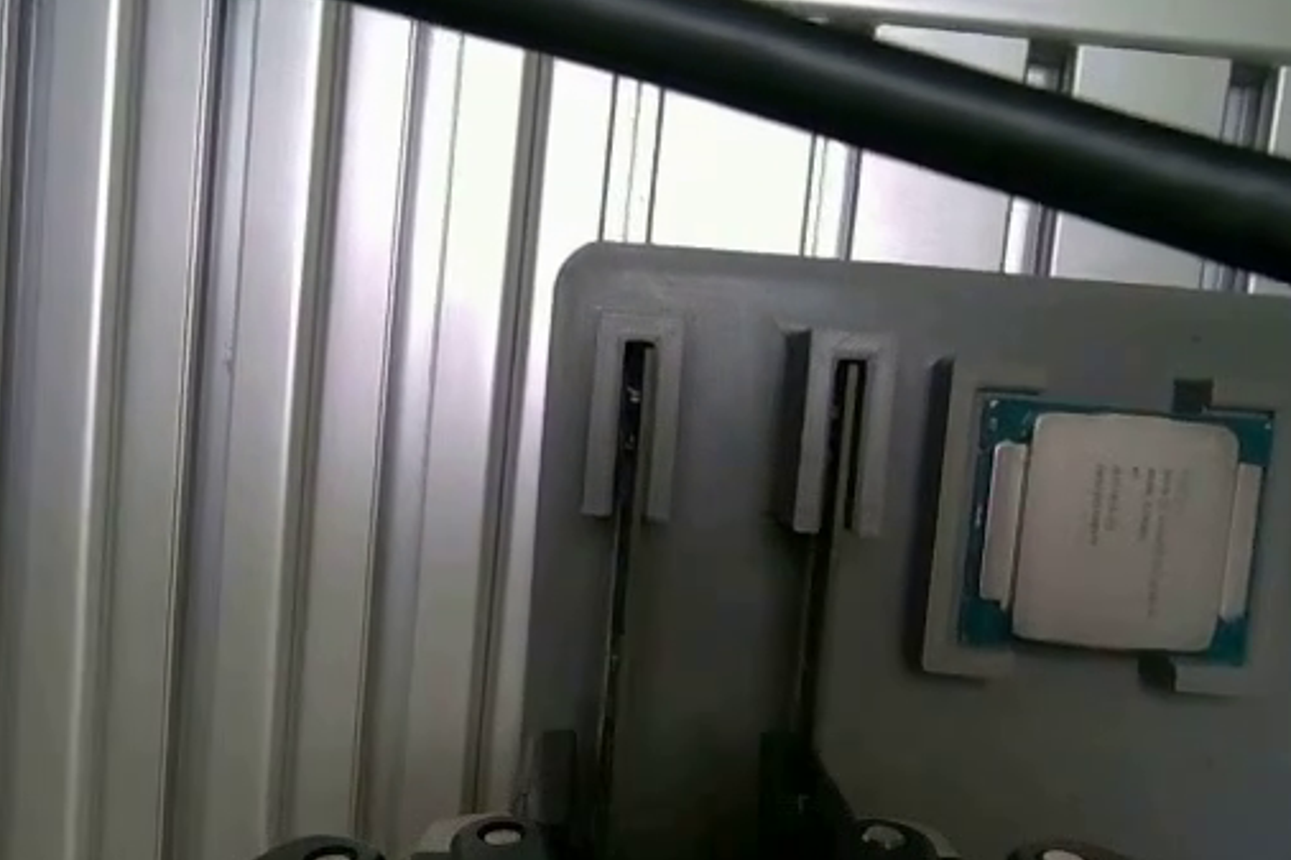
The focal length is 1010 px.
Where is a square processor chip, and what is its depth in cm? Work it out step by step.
Position in the image: (1113, 524)
Opposite edges: (972, 518), (1257, 538)
Size in the image = √((1257 − 972)² + (538 − 518)²) = 286 px
Actual size ≈ 5.2 cm
Depth = focal length × actual size / size in the image = 1010 × 5.2 / 286 = 18.4 cm
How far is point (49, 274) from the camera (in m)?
0.200
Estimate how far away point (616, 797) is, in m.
0.196
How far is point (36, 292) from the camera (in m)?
0.200
